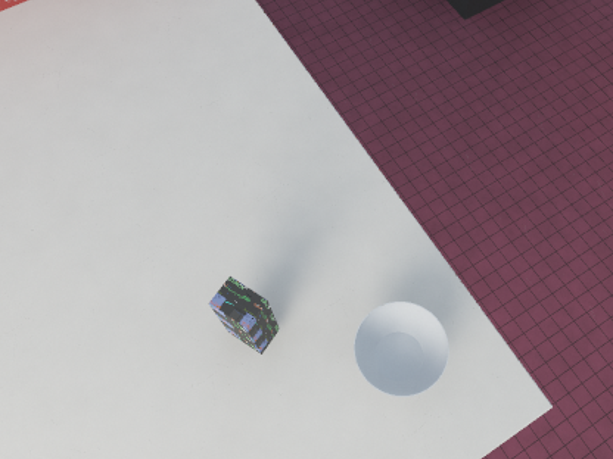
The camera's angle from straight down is 24°.
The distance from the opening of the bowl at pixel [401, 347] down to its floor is 5.0 centimeters.
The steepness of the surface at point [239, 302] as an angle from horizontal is 0°.
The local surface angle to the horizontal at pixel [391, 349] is 0°.
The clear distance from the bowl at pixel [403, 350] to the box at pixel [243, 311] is 10.9 centimeters.
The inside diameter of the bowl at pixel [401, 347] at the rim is 12.2 centimeters.
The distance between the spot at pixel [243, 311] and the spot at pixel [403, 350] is 23.9 centimeters.
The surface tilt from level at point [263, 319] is 89°.
